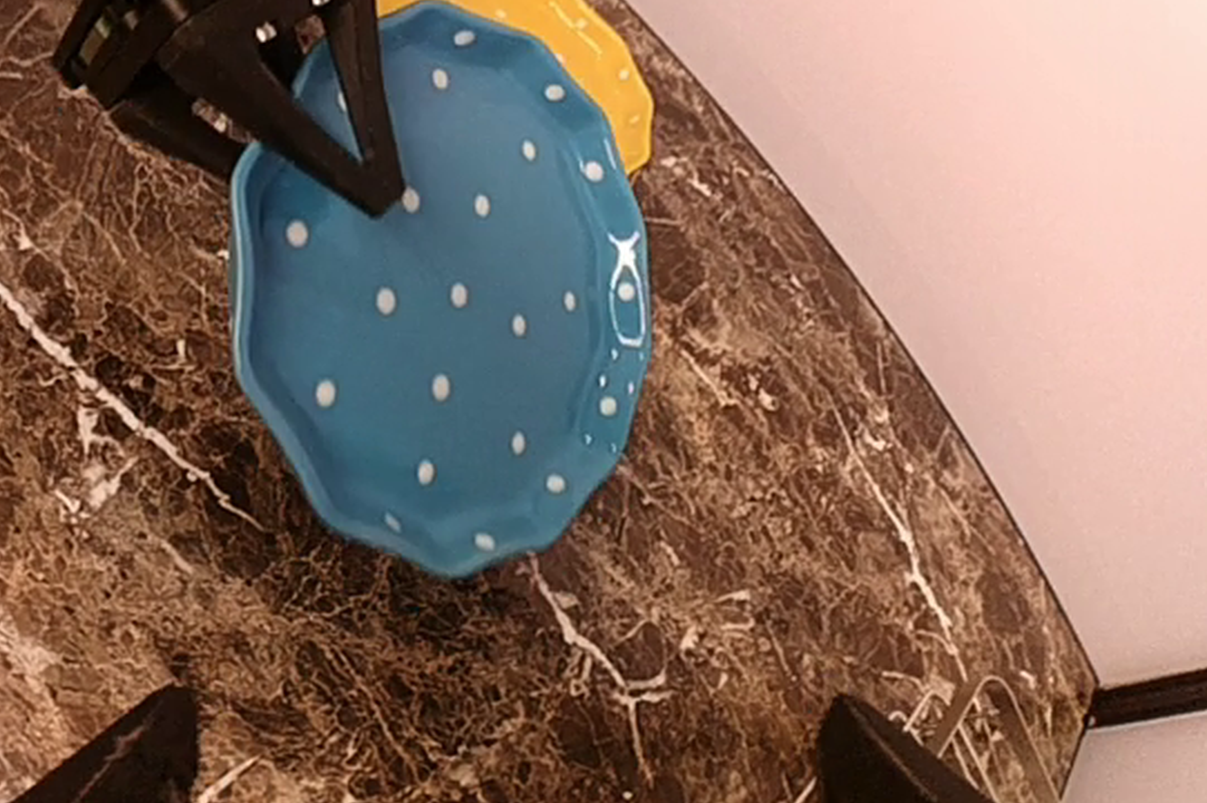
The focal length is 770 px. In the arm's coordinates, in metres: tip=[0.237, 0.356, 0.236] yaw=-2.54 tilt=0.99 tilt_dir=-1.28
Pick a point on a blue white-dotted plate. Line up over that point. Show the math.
Blue white-dotted plate: pixel (440, 355)
Where the gripper would land: (271, 719)
Gap right in the image ≈ 0.034 m
Gap up in the image ≈ 0.127 m
Image right, in the arm's axes = (cos(yaw), sin(yaw)) = (cos(-2.54), sin(-2.54)) = (-0.824, -0.566)
Image up, in the arm's axes = (-sin(yaw), cos(yaw)) = (0.566, -0.824)
Move = gap right * image right + gap up * image up = 0.034 * (-0.824, -0.566) + 0.127 * (0.566, -0.824) = (0.044, -0.124) m
Target = tip + move = (0.237, 0.356) + (0.044, -0.124) = (0.281, 0.232) m
Length of the move = sqrt(0.044^2 + (-0.124)^2) = 0.132 m
Lined up to begin with (within 0.02 m)? 0.132 >= 0.02, so no
